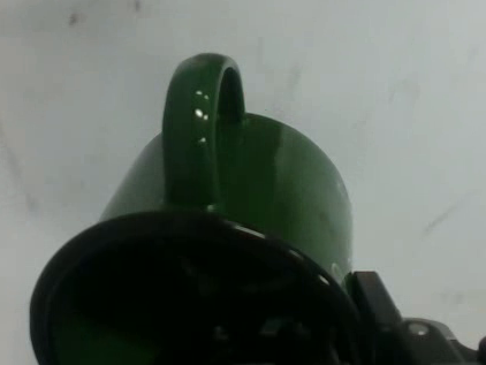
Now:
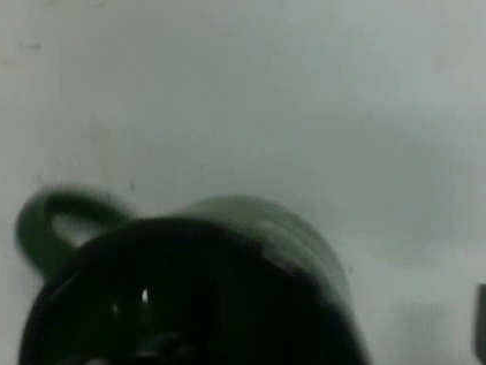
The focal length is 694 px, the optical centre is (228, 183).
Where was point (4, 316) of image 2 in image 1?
out of view
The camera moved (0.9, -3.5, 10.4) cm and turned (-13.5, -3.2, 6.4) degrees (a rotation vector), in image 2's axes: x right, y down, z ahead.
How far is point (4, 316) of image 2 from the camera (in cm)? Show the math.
Match in image 1: out of view, so can't triangulate
Depth: about 28.0 cm
